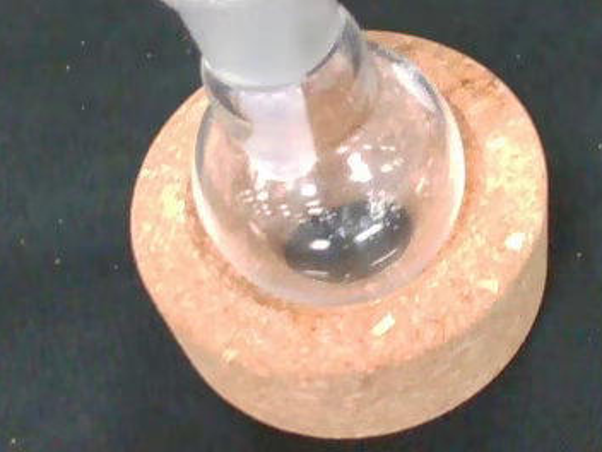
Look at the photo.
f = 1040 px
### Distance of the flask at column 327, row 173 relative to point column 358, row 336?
2.8 cm

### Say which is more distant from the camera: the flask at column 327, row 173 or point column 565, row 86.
Point column 565, row 86

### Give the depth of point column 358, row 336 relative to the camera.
17.4 cm

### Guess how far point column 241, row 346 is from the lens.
17.6 cm

